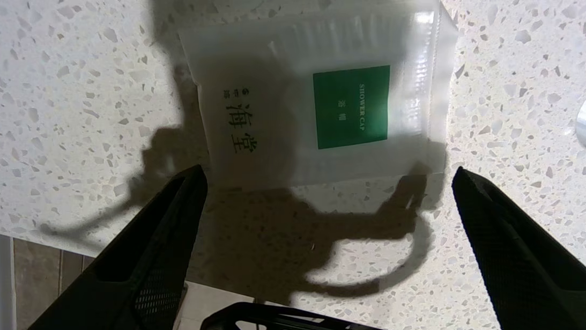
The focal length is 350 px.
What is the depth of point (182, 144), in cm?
14.8
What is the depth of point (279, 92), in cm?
13.5
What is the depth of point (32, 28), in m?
0.128
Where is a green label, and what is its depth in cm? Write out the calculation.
Location: (350, 90)
Opposite edges: (351, 70), (356, 144)
Span in pixels = √((356 − 351)² + (144 − 70)²) = 74 px
Physical span ≈ 2.9 cm
Distance from the camera = focal length × physical span / span in pixels = 350 × 2.9 / 74 = 13.7 cm
